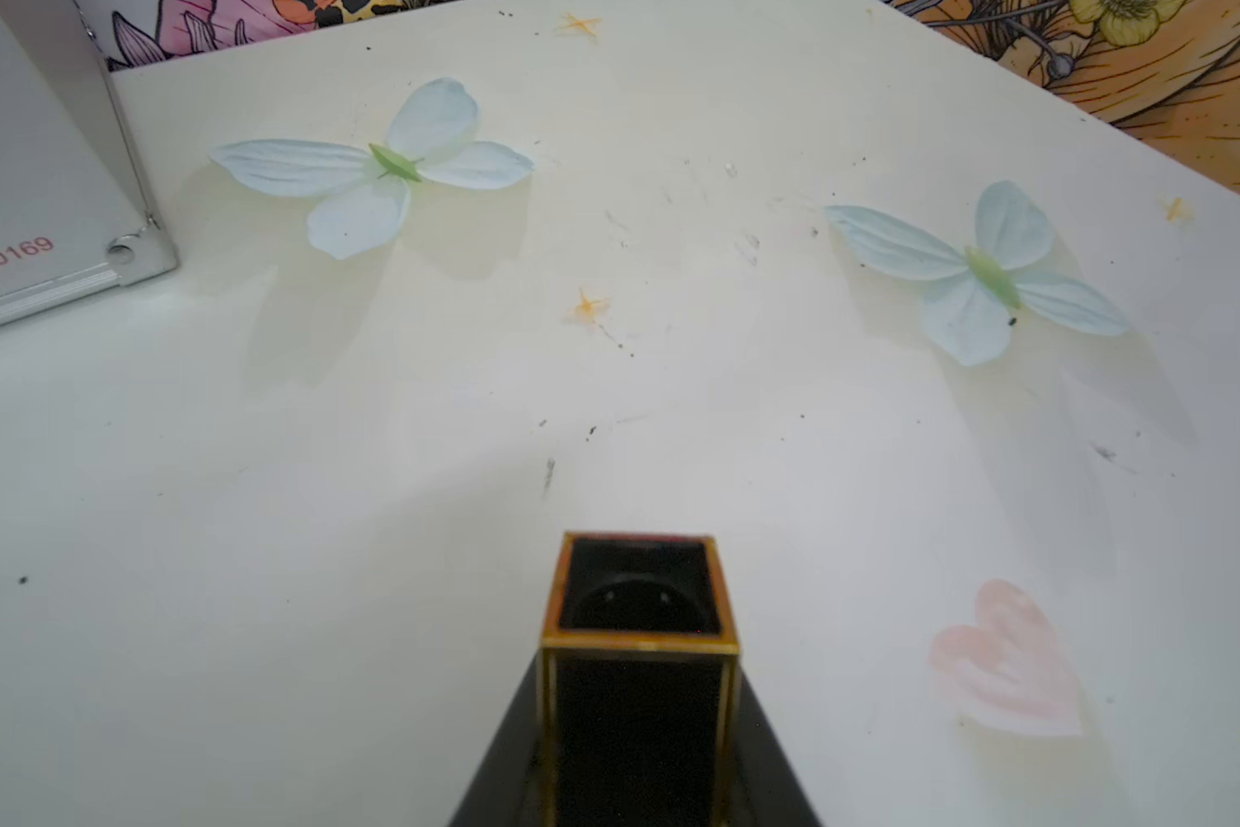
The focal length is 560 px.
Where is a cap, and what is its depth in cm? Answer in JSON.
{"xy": [639, 698], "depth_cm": 6.5}
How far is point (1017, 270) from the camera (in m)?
0.23
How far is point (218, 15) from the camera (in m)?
0.28
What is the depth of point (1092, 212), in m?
0.26
